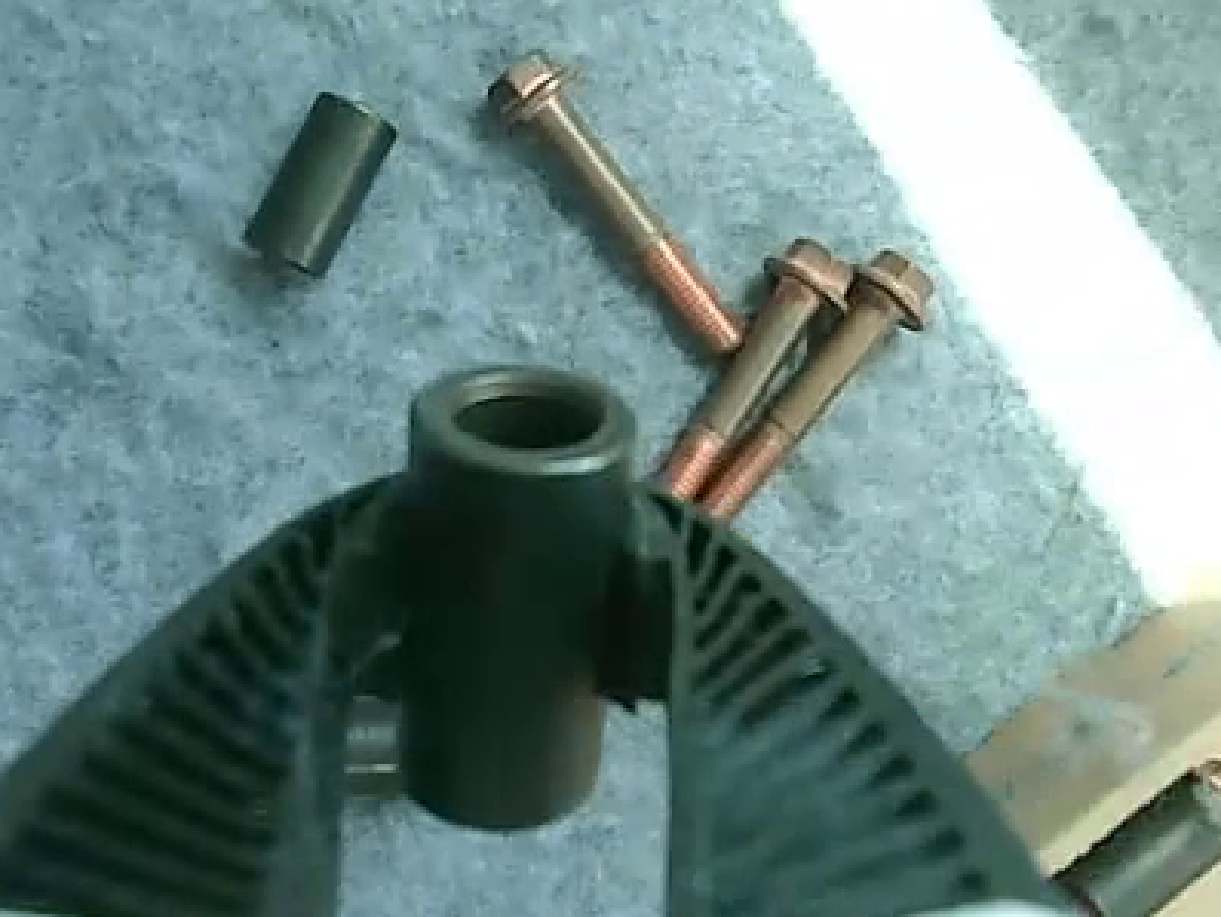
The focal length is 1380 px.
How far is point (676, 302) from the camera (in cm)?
29.0
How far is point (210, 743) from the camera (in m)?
0.09
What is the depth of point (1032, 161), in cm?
31.6
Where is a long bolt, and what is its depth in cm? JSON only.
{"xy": [532, 99], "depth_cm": 27.9}
